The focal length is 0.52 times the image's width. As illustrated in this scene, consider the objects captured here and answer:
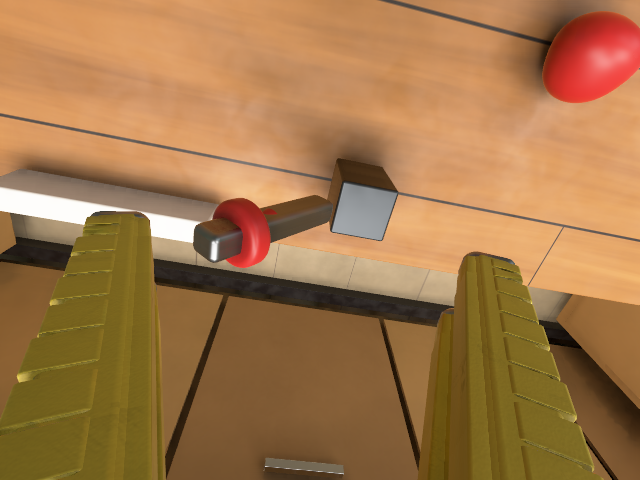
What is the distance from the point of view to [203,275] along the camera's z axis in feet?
4.214

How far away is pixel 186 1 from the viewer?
0.229 meters

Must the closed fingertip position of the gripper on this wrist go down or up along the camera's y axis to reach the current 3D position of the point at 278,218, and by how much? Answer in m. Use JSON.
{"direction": "up", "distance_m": 0.027}

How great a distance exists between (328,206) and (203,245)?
8.8 centimetres

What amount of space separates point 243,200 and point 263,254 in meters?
0.029

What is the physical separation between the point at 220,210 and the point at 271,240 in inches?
1.24

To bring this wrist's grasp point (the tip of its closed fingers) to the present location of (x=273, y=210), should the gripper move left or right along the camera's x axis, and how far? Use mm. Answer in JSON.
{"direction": "left", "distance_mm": 20}

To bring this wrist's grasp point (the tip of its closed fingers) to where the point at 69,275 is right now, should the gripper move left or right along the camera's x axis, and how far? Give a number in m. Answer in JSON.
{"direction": "left", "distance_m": 0.061}

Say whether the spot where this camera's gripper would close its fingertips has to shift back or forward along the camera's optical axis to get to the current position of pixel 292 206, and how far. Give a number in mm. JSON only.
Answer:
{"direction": "forward", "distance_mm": 56}

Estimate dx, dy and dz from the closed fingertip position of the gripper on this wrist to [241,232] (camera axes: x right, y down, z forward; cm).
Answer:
(-3.3, -1.9, 2.0)

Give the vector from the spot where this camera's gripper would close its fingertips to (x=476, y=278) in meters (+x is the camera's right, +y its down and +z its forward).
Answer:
(0.061, -0.002, -0.024)

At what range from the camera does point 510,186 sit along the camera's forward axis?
0.296 meters

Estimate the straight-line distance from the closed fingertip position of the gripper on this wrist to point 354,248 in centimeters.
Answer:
18.0

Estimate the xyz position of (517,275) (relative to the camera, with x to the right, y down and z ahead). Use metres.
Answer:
(0.072, 0.013, 0.124)

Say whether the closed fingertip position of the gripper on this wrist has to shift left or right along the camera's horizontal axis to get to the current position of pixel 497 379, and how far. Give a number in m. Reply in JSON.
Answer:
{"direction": "right", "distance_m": 0.047}

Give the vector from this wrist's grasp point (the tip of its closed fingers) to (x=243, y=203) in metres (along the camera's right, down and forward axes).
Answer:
(-0.032, -0.033, 0.022)

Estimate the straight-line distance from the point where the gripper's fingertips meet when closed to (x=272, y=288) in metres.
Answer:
1.200

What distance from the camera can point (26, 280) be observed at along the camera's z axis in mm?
1125

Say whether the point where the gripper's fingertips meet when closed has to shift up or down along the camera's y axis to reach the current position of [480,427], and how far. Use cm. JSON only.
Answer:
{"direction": "down", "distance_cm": 2.3}

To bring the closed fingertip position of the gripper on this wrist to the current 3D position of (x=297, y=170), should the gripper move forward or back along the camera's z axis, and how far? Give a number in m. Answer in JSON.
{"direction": "forward", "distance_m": 0.139}
